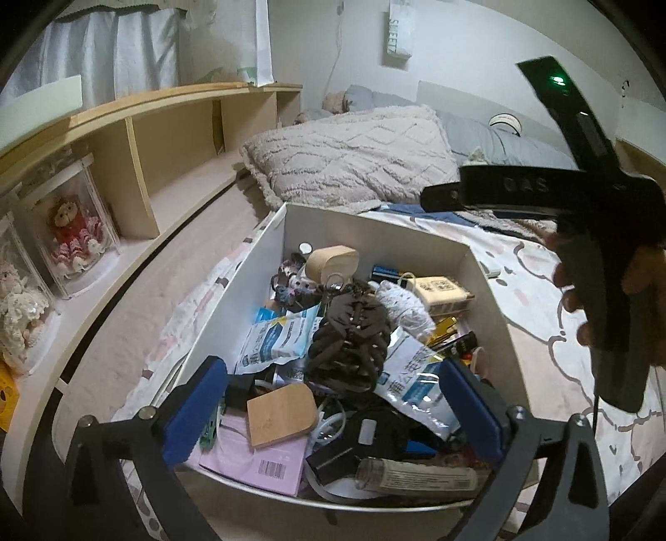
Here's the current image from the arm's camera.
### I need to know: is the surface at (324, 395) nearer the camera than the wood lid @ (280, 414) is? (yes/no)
No

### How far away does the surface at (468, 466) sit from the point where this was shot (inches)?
5.8 in

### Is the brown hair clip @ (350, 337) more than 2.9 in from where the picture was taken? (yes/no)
Yes

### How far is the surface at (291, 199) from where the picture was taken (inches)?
19.3 in

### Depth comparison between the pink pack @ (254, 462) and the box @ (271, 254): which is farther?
The box

